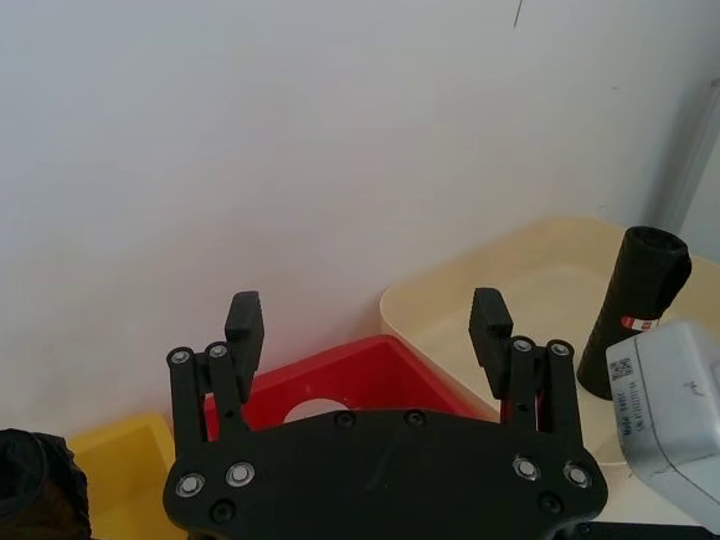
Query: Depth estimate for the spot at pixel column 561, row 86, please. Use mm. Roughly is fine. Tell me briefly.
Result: Somewhere near 512 millimeters.
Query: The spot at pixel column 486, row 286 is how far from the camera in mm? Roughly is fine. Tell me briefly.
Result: Roughly 602 millimeters.
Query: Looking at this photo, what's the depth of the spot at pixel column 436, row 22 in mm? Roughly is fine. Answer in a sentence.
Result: It's roughly 371 millimeters from the lens.
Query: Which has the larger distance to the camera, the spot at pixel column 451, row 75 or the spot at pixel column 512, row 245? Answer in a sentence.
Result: It would be the spot at pixel column 512, row 245.
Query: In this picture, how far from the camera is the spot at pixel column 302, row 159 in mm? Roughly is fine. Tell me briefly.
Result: Maybe 354 millimeters.
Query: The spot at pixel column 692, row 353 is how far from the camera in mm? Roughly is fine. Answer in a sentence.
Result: I'd estimate 124 millimeters.
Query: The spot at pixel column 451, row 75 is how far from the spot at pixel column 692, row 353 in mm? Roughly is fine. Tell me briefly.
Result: Close to 337 millimeters.
